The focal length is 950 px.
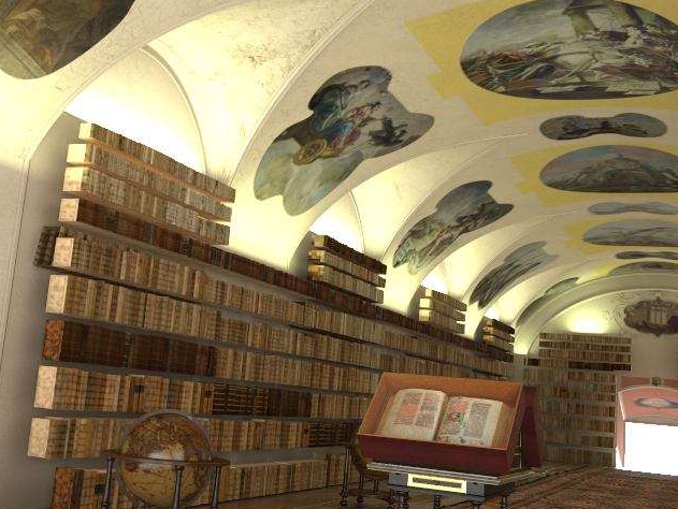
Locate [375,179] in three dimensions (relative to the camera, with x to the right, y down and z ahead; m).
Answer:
(0.82, -1.69, 21.56)

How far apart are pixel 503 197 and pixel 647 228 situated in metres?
7.38

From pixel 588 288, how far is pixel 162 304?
2783 cm

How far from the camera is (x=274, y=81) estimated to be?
1450cm

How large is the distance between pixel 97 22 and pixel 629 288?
100ft

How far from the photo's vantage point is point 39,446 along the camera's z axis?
11.1 meters

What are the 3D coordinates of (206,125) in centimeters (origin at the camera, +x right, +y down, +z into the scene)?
(-215, -210, 1532)

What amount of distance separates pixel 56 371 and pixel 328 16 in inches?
242

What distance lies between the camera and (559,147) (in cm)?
2088

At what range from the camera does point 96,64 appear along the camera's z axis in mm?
11487

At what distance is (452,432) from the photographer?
7.90 meters

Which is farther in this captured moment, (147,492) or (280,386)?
(280,386)

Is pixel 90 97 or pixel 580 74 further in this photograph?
pixel 580 74

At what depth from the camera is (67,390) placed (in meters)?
11.3

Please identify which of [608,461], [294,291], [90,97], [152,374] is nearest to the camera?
[90,97]

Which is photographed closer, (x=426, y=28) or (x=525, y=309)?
(x=426, y=28)

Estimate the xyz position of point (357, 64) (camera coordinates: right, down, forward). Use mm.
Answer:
(286, -2973, 14859)

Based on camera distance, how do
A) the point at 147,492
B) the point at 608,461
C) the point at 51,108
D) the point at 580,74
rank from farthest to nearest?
the point at 608,461
the point at 580,74
the point at 51,108
the point at 147,492

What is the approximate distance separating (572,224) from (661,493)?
7.95 metres

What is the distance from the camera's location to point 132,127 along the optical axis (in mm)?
13578

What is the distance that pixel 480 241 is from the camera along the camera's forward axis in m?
28.7

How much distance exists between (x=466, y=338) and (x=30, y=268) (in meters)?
20.0

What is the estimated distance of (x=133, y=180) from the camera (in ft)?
41.2
